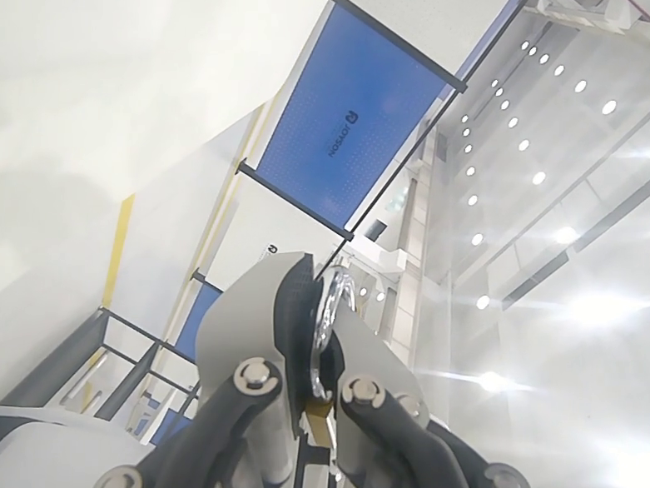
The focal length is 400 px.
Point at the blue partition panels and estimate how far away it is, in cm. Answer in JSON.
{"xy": [354, 128], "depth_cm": 298.9}
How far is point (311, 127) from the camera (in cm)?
308.1
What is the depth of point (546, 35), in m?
7.510
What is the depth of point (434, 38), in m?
2.493
